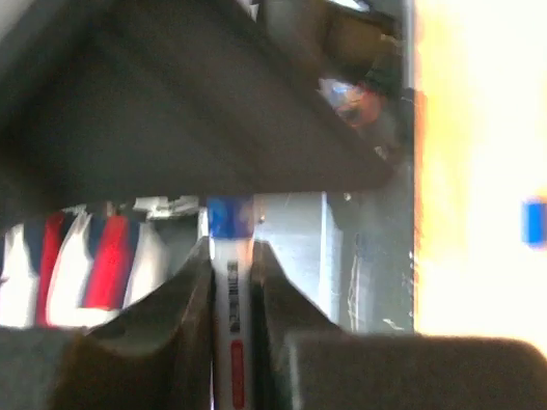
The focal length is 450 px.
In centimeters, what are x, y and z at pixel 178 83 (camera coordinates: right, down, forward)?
(-1.9, -2.5, 8.9)

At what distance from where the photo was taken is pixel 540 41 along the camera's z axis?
0.26 m

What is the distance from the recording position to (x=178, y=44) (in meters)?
0.09

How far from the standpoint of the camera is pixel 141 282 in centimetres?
102.9

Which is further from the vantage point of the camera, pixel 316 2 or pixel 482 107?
pixel 316 2

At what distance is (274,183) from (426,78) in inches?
11.16

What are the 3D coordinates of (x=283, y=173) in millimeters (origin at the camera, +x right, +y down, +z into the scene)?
(2, -7, 96)

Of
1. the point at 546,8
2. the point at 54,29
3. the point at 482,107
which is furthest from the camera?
the point at 482,107

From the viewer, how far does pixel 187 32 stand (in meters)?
0.09

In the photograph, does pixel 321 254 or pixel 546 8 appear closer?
pixel 546 8

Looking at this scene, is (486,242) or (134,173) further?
(486,242)

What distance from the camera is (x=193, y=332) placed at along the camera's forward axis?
75mm

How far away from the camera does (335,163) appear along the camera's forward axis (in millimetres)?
99

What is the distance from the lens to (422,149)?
0.34m

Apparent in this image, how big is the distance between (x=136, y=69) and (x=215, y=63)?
0.02 metres

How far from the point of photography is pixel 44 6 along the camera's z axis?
0.08 meters

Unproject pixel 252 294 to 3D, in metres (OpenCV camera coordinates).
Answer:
(-0.005, 0.020, 0.099)

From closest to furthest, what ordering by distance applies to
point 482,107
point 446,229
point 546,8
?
1. point 546,8
2. point 482,107
3. point 446,229

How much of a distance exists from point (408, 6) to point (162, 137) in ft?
1.10

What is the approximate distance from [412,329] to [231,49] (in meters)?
0.30

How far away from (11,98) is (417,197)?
0.30m

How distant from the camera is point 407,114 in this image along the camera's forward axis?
35.6cm

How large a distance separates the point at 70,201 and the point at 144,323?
28 mm
